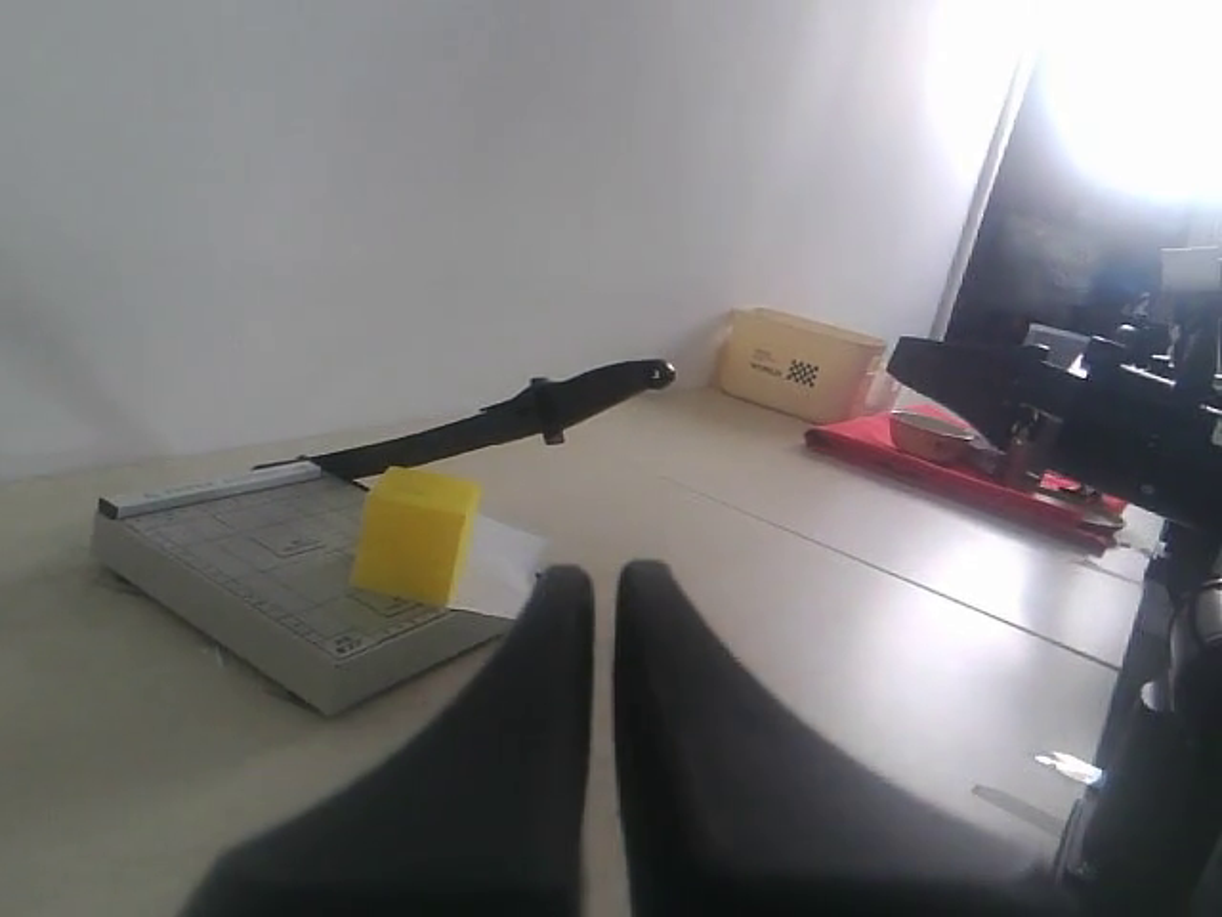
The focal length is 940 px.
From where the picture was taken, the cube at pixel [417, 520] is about 55.5 centimetres away.
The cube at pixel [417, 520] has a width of 6.3 centimetres.
